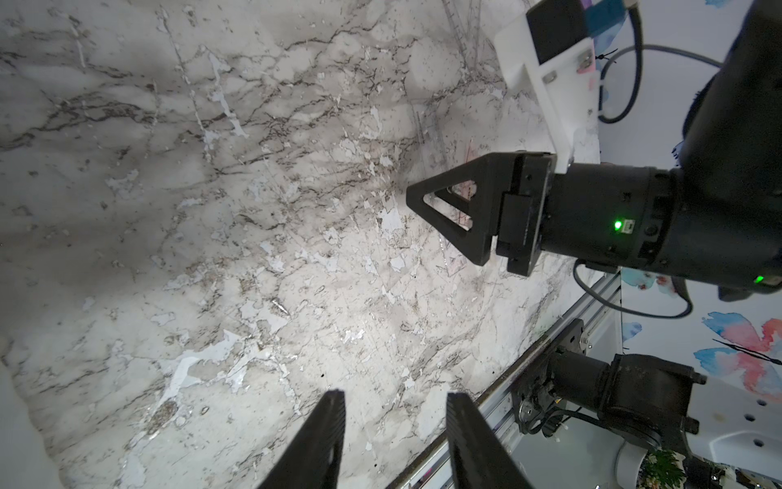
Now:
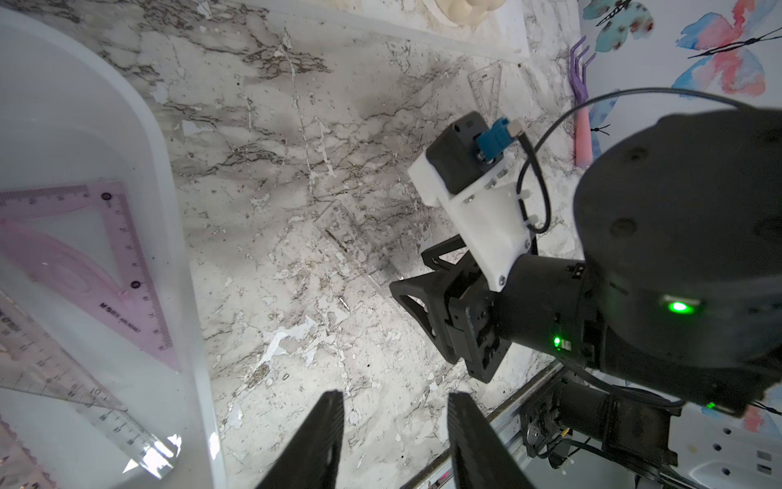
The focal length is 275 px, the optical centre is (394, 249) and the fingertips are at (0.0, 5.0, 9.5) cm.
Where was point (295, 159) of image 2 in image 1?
[174, 114]
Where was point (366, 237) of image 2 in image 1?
[303, 217]
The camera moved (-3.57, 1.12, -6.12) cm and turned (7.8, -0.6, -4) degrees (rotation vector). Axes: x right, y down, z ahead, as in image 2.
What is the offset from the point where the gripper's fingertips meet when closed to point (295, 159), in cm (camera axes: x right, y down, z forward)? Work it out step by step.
In image 1: (174, 114)
Lens distortion: small
With the camera's turn undone = (174, 114) rotated by (-7.8, 0.6, 4) degrees = (199, 145)
Disparity in x = 199 - 295 = -96 px
Pixels from centre = 199 - 394 = -195 px
Depth = (focal length * move right - pixels from centre * move ahead) / disparity = (275 * (-3.57) - (-195) * (-6.12)) / (-96) = (-981.75 - 1193.4) / (-96) = -2175.15 / (-96) = 22.7 cm
Right of the camera: about -8.2 cm
Down from the camera: about -6.9 cm
From the fingertips = (right, down, depth) - fingertips = (-8.2, -6.9, 22.7) - (0.0, 5.0, 9.5) = (-8.2, -11.9, 13.2) cm
Between the fingers? no
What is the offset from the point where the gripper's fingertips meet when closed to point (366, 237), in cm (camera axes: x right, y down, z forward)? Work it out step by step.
In image 1: (303, 217)
Lens distortion: small
With the camera's turn undone = (303, 217) rotated by (-7.8, 0.6, 4) degrees = (308, 249)
Disparity in x = 308 - 366 = -58 px
Pixels from centre = 308 - 394 = -86 px
Depth = (focal length * move right - pixels from centre * move ahead) / disparity = (275 * (-3.57) - (-86) * (-6.12)) / (-58) = (-981.75 - 526.32) / (-58) = -1508.07 / (-58) = 26.0 cm
Right of the camera = (x - centre x) * depth / focal length = (366 - 394) * 26.0 / 275 = -2.6 cm
Down from the camera = (y - centre y) * depth / focal length = (237 - 249) * 26.0 / 275 = -1.1 cm
From the fingertips = (right, down, depth) - fingertips = (-2.6, -1.1, 26.0) - (0.0, 5.0, 9.5) = (-2.6, -6.1, 16.5) cm
Between the fingers? no
